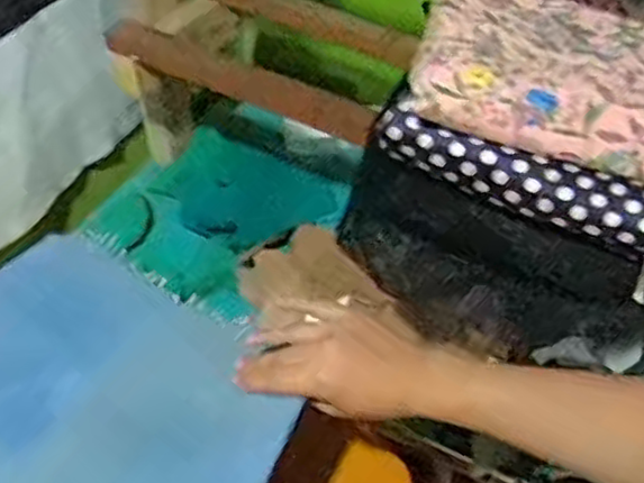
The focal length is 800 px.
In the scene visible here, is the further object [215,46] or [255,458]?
[215,46]

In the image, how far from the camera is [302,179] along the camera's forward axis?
1021mm

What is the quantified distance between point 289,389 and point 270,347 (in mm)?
42

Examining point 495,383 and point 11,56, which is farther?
point 11,56

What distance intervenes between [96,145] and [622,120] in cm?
69.4

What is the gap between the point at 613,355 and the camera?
0.818 m

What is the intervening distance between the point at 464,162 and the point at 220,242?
438 mm

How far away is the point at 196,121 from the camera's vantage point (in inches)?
41.71

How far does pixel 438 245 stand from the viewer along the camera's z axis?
25.94 inches

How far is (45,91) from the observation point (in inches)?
36.32

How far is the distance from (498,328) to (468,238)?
11.3 cm

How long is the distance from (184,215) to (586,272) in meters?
0.529

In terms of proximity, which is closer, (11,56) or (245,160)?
(11,56)

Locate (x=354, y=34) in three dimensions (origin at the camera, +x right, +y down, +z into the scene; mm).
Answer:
(38, -240, 916)

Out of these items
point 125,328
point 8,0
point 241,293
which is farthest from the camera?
point 241,293

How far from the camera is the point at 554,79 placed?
569 millimetres

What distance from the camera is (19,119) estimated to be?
905 millimetres

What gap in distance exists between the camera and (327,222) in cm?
95.0

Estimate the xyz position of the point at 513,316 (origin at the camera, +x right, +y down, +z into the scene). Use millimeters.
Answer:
(166, 65, 686)

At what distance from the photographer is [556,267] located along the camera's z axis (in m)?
0.622

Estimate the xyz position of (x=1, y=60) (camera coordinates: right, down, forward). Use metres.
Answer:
(-0.337, -0.191, 0.857)

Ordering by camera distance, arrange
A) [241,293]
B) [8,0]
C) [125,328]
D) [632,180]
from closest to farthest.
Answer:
[632,180], [125,328], [8,0], [241,293]

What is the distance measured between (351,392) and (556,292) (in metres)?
0.212
